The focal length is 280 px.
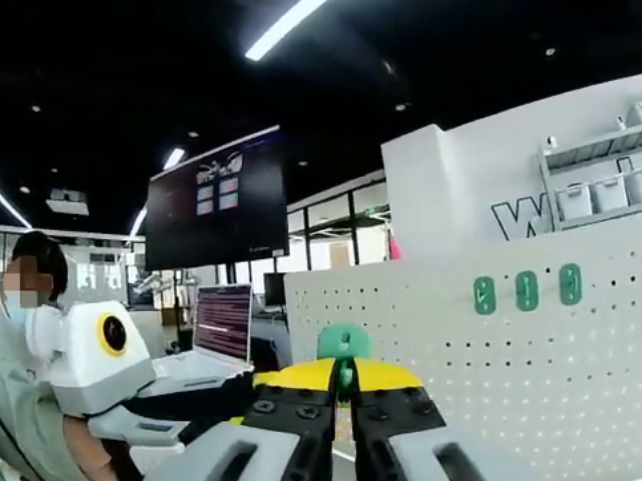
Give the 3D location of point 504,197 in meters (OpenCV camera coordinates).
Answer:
(1.757, -0.402, 2.276)

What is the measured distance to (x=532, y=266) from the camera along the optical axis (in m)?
0.236

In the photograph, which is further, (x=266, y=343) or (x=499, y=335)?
(x=266, y=343)

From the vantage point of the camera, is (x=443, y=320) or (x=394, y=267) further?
(x=394, y=267)

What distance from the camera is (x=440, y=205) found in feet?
8.443

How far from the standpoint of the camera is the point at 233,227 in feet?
2.399

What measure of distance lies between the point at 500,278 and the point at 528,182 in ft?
8.479

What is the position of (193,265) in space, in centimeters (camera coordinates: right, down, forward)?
(-38.4, 7.6, 78.6)

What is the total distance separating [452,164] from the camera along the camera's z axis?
2.650 meters

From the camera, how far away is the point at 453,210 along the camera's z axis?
2479 millimetres

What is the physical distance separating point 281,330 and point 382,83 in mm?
2535

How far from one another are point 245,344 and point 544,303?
70.1 centimetres

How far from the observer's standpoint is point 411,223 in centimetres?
281.6

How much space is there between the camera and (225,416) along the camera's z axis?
0.147m

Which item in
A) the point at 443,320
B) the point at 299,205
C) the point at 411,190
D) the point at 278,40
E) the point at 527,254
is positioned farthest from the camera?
the point at 299,205

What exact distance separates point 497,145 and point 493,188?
17.78 inches

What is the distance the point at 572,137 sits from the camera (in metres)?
1.692
